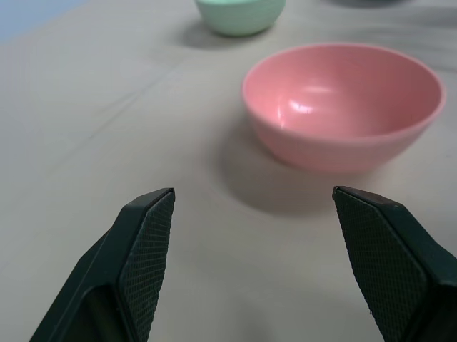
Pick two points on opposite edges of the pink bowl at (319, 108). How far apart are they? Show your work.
Physical span ≈ 12.2 cm
Edge pixels: (247, 108), (441, 108)
Span in pixels = 441 − 247 = 194 px
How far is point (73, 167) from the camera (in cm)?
25.2
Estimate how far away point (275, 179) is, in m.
0.208
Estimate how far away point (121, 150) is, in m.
0.258
